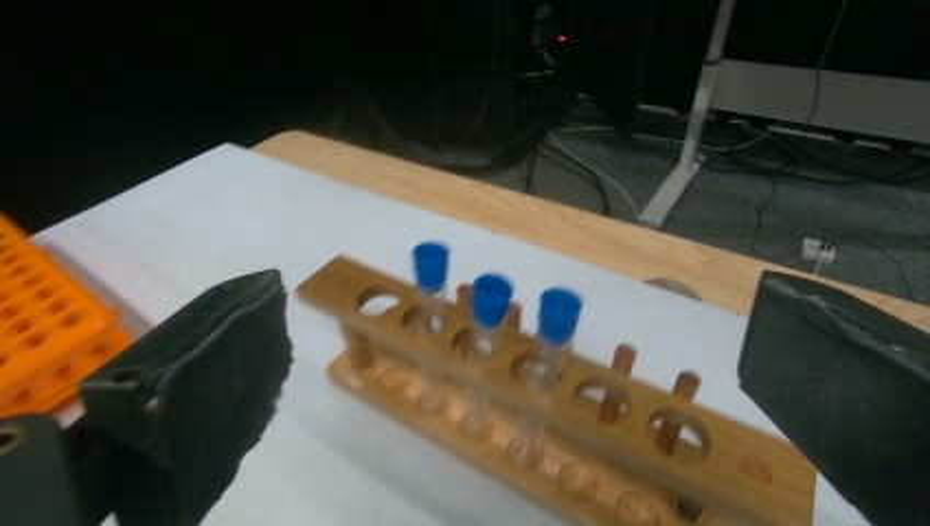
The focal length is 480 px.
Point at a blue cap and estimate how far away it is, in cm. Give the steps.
Position in the image: (492, 290)
Edges: (488, 327), (495, 275)
Span in pixels = √((495 − 488)² + (327 − 275)²) = 52 px
Physical span ≈ 2.1 cm
Distance from the camera = focal length × physical span / span in pixels = 480 × 2.1 / 52 = 19.4 cm
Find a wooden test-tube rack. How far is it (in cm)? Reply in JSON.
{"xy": [648, 461], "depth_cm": 17.6}
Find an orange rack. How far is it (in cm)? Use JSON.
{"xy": [62, 334], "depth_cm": 29.3}
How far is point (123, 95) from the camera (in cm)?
101.3
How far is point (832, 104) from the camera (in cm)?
132.2
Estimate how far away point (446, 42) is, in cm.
146.2
